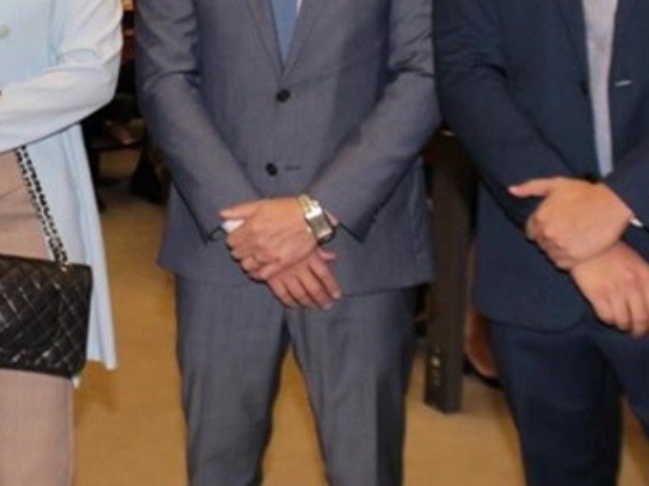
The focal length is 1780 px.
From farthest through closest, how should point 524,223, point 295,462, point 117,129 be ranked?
point 117,129, point 295,462, point 524,223

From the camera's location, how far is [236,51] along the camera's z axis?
2.94 meters

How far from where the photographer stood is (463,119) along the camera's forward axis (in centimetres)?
271

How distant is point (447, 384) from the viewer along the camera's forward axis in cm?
489

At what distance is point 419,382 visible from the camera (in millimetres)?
5210

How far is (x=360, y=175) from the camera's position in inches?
114

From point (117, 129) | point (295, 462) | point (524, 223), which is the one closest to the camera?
point (524, 223)

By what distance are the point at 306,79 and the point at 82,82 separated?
38 centimetres

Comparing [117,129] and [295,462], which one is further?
[117,129]

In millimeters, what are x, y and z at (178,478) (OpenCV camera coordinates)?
(-354, 571, 4357)

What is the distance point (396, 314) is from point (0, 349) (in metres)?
0.69

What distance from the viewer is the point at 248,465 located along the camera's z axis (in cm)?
308

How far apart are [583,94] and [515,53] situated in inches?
4.9

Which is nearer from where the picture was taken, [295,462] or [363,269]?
[363,269]

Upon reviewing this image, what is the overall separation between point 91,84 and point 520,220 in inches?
27.6

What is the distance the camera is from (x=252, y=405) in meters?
3.04

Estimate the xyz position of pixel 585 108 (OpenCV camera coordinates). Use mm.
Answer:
(381, -197, 2638)

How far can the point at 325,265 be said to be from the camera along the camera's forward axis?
293 cm

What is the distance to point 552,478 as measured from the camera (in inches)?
109

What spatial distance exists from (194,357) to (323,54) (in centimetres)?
56

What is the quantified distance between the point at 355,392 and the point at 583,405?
42cm

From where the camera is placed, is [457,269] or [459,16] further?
[457,269]

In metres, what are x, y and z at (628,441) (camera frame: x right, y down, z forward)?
(0.78, 0.51, 4.70)
